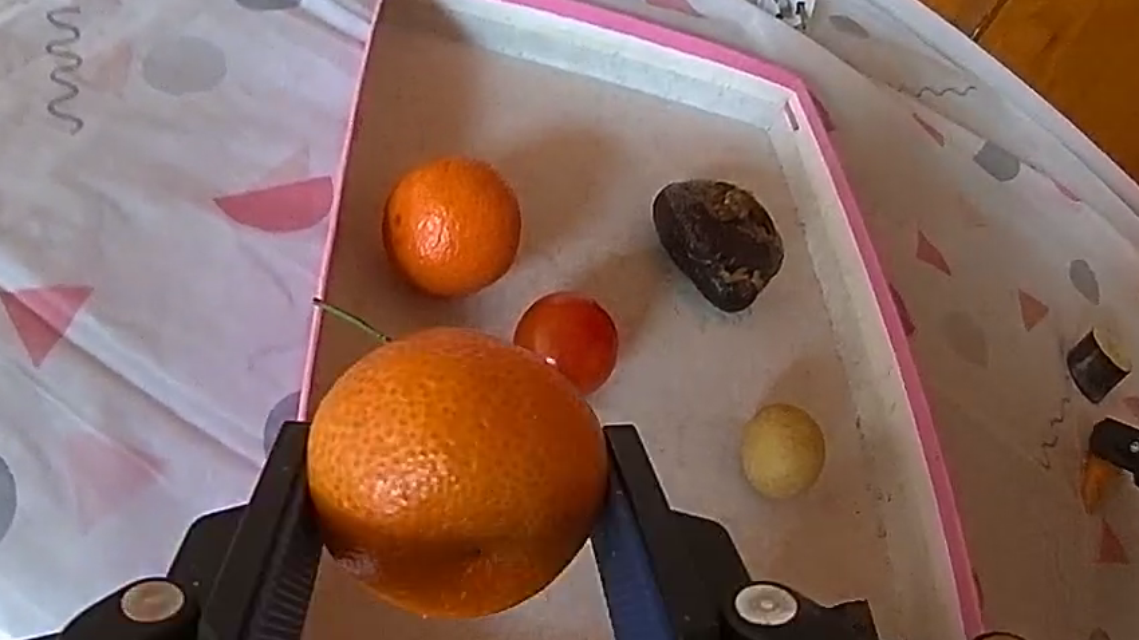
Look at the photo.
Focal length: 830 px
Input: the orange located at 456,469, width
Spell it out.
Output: Four centimetres
